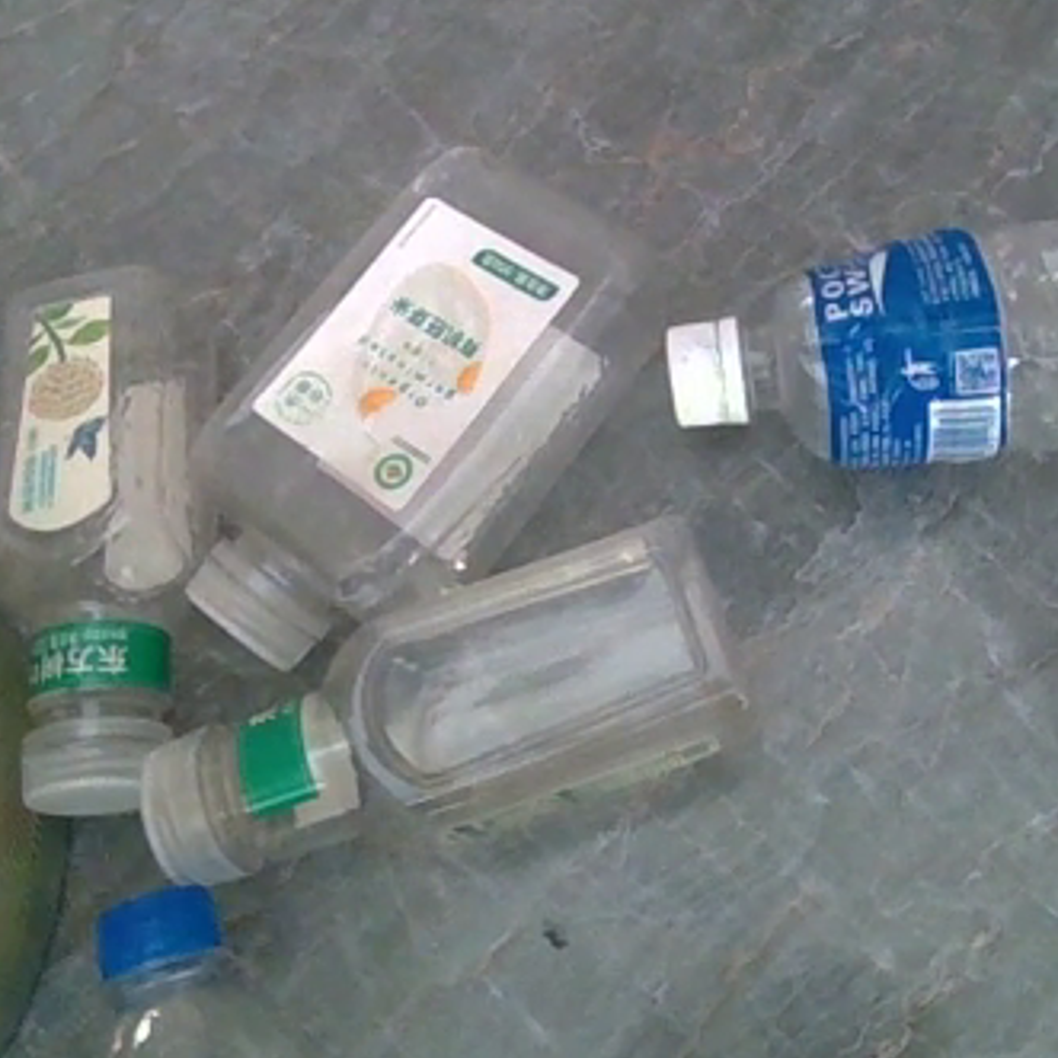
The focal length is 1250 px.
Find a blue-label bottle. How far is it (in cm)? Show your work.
Location: (1002, 346)
Edge pixels: (966, 232), (993, 458)
Span in the image = sqrt((993 - 966)**2 + (458 - 232)**2) = 228 px
Actual span ~ 6.2 cm
Depth = focal length * actual span / span in the image = 1250 * 6.2 / 228 = 34.0 cm
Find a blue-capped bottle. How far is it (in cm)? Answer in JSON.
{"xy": [171, 1002], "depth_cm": 31.6}
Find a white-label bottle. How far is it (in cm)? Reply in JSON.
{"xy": [410, 378], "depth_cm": 36.4}
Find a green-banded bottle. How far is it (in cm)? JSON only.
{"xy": [91, 474], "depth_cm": 36.4}
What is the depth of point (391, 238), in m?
0.389
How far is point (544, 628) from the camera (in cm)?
32.0
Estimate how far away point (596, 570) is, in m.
0.324
